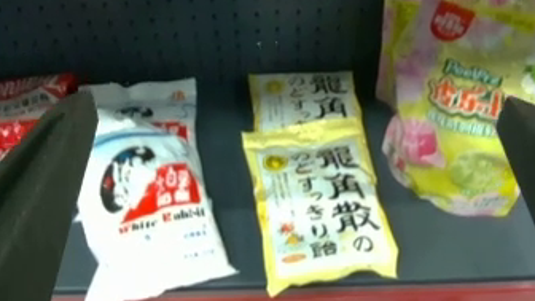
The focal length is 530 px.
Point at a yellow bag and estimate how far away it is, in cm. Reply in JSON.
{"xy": [328, 238], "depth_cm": 43.4}
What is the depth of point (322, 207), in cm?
45.3
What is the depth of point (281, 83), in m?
0.555
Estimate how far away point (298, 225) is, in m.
0.444
